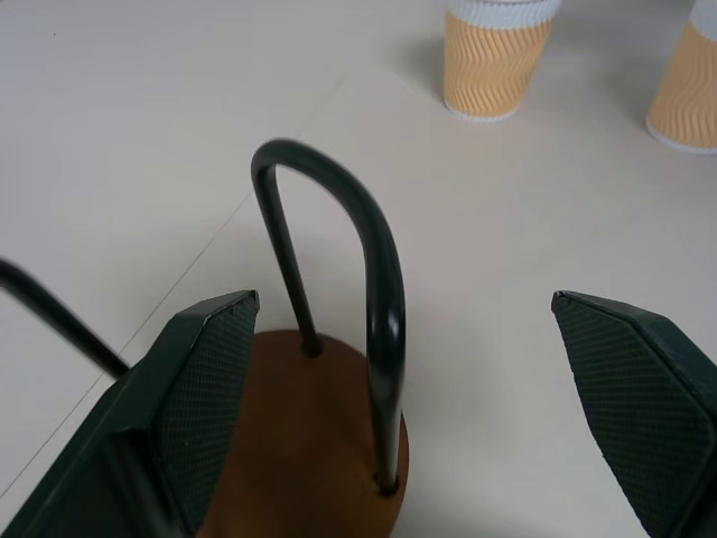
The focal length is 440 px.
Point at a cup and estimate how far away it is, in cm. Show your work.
Location: (496, 39)
Edge pixels: (445, 61), (538, 61)
Span in pixels = 538 - 445 = 93 px
Real span: about 5.8 cm
Depth = focal length * real span / span in pixels = 440 * 5.8 / 93 = 27.4 cm
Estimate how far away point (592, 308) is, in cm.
8.8
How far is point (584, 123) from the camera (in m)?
0.297
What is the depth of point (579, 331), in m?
0.093
